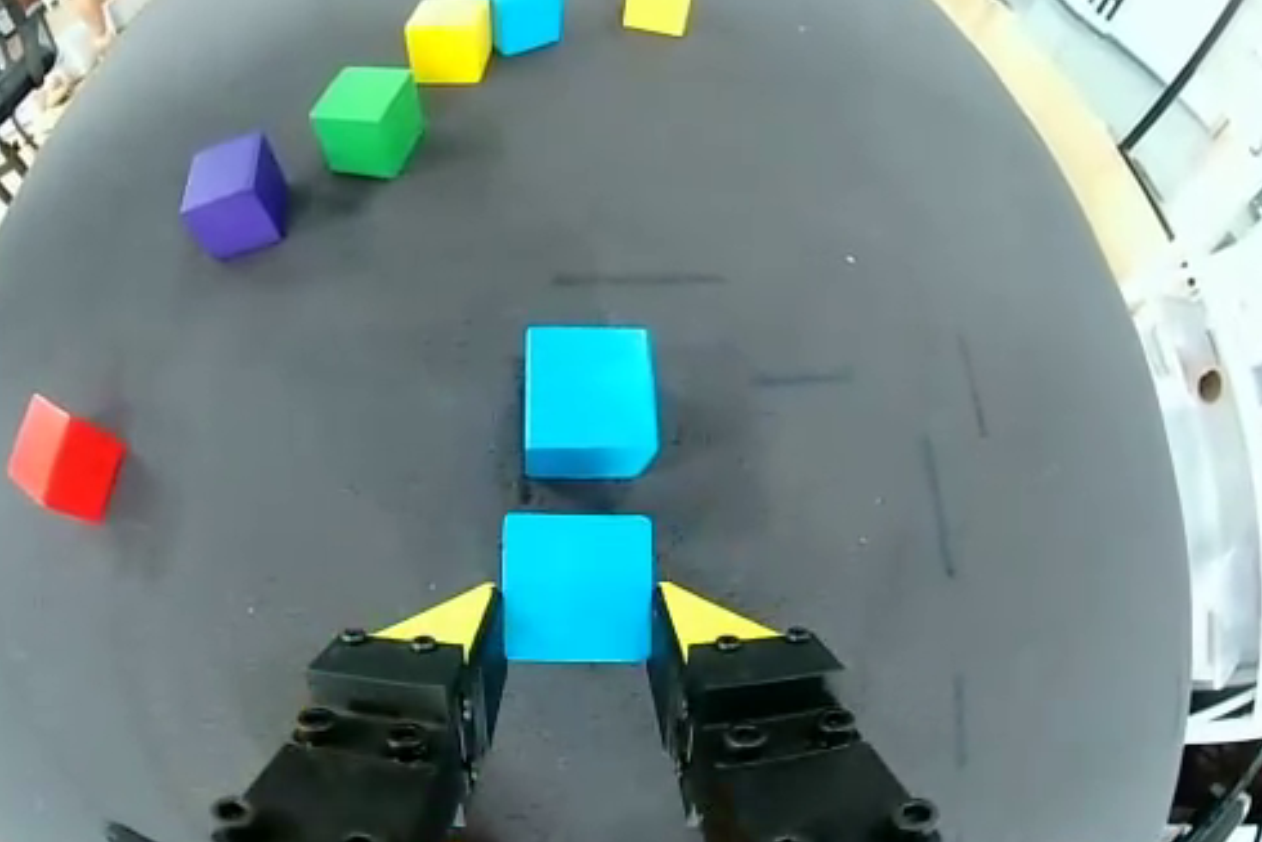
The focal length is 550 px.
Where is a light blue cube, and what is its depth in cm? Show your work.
Pixel: (575, 572)
Opposite edges: (500, 586), (652, 590)
Span in pixels = √((652 - 500)² + (590 - 586)²) = 152 px
Actual span ≈ 2.9 cm
Depth = focal length · actual span / span in pixels = 550 · 2.9 / 152 = 10.5 cm
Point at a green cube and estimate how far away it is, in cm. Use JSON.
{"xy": [364, 117], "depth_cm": 15.3}
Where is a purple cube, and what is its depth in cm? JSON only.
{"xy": [233, 212], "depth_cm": 14.5}
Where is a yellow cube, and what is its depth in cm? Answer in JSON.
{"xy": [452, 27], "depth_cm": 17.5}
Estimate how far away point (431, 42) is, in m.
0.181
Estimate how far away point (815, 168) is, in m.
0.200
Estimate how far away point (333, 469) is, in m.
0.140
